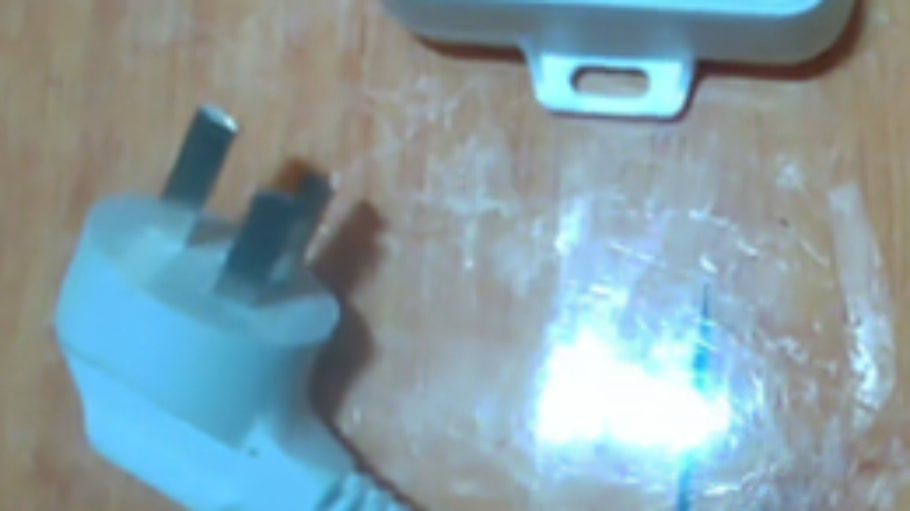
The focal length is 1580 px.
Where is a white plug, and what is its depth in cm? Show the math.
Position in the image: (194, 320)
Edges: (84, 424), (321, 349)
Size in pixels = √((321 − 84)² + (424 − 349)²) = 249 px
True size ≈ 3.5 cm
Depth = focal length × true size / size in pixels = 1580 × 3.5 / 249 = 22.2 cm
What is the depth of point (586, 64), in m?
0.24
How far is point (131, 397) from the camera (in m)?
0.22
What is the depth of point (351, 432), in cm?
24.9
